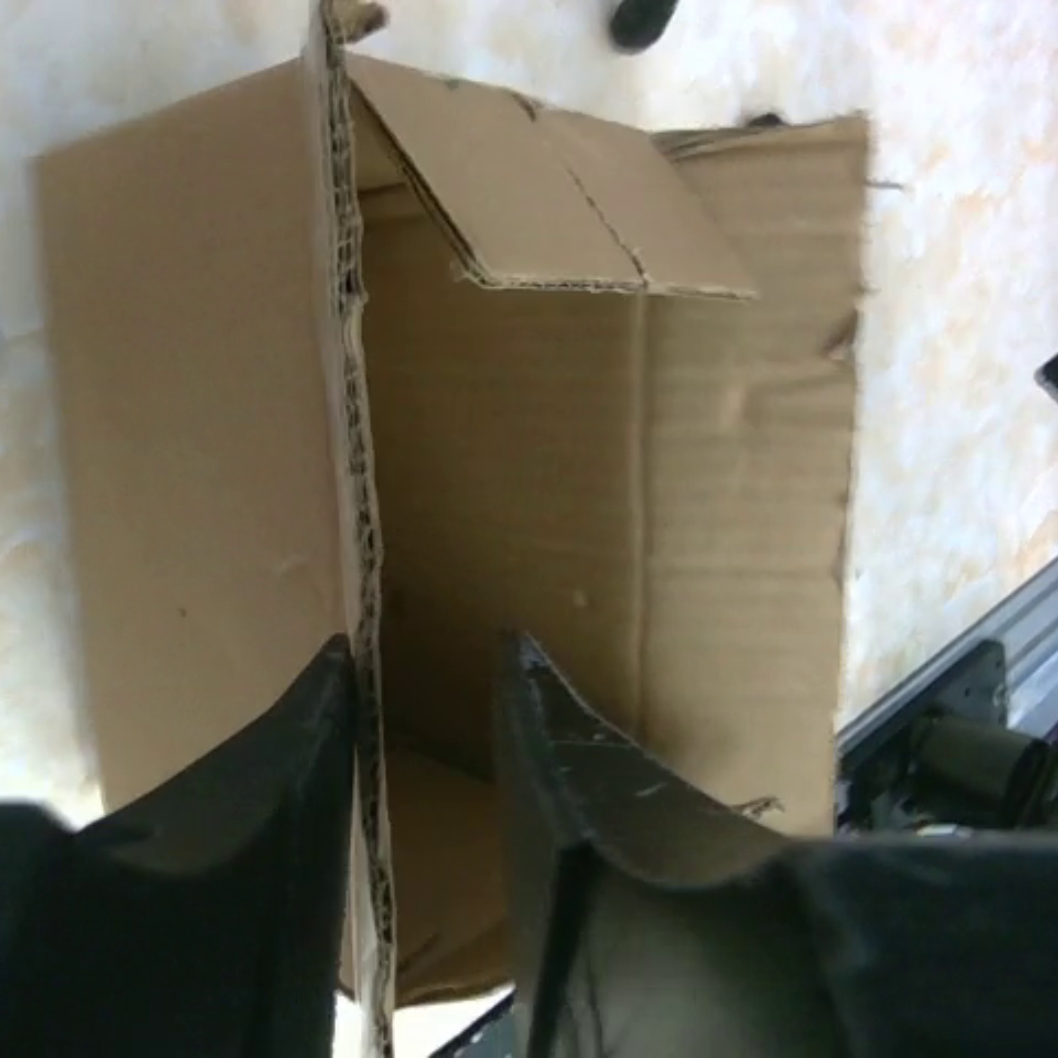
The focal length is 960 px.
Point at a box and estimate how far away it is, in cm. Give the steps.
Position in the image: (450, 395)
Endpoints: (69, 500), (839, 541)
Size in the image = √((839 − 69)² + (541 − 500)²) = 771 px
Actual size ≈ 19.1 cm
Depth = focal length × actual size ÷ size in the image = 960 × 19.1 ÷ 771 = 23.8 cm
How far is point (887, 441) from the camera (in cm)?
50.5
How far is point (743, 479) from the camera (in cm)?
22.1
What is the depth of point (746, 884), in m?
0.04
